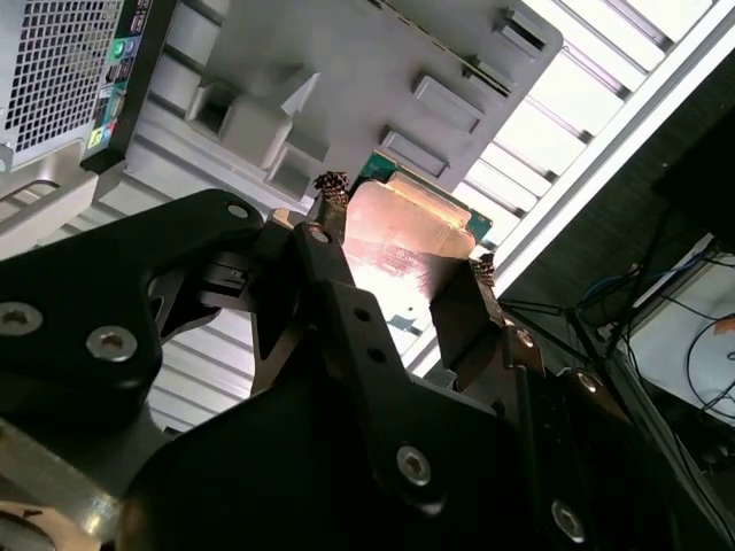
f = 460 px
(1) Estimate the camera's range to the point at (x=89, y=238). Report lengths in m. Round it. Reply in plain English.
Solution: The depth is 0.08 m.
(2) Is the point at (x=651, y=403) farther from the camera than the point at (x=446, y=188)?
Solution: Yes.
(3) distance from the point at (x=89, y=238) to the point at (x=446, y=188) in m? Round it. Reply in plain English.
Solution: Close to 0.33 m.
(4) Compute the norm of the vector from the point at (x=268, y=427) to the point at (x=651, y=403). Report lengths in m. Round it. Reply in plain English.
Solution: The distance is about 1.32 m.
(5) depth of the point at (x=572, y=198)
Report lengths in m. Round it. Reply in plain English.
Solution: Looks like 0.39 m.
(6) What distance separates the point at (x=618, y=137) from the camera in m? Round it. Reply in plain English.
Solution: About 0.36 m.
